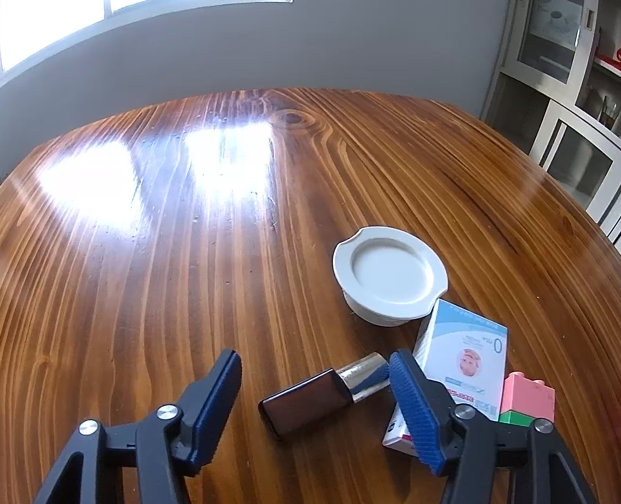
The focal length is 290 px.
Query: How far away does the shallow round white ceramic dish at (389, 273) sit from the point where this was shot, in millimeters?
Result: Estimated at 156 millimeters.
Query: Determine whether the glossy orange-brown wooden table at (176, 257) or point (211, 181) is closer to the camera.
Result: The glossy orange-brown wooden table at (176, 257) is closest.
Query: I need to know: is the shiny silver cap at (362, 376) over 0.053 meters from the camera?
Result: Yep
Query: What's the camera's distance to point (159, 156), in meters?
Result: It's about 0.28 meters away.
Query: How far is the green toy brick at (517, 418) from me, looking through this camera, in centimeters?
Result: Around 9 centimeters.
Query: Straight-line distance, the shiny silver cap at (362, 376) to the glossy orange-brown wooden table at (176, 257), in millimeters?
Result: About 138 millimeters apart.
